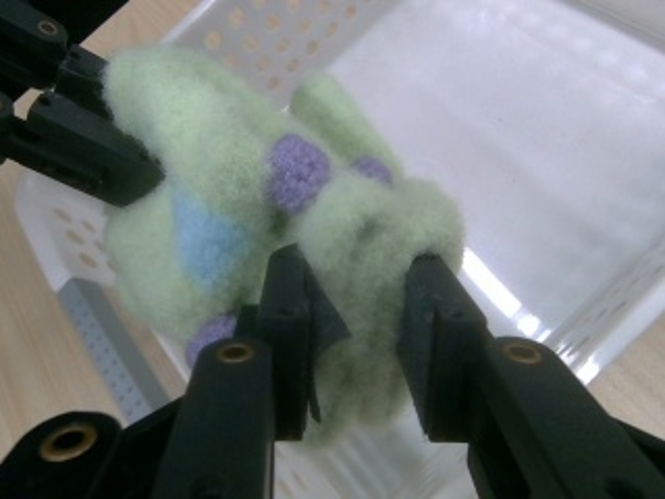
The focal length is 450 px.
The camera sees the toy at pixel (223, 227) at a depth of 4.3 inches.
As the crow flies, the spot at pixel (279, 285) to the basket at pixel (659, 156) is 8.5 inches.
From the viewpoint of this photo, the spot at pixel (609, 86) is 9.1 inches away.
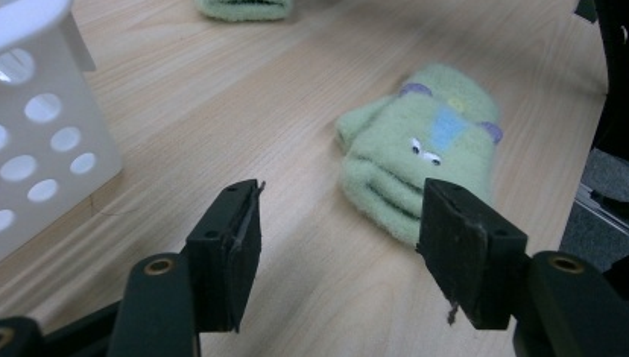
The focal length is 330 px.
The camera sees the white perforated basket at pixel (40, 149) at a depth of 4.0 inches.
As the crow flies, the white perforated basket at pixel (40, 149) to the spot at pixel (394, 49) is 8.2 inches.
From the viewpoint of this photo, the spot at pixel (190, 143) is 6.3 inches away.
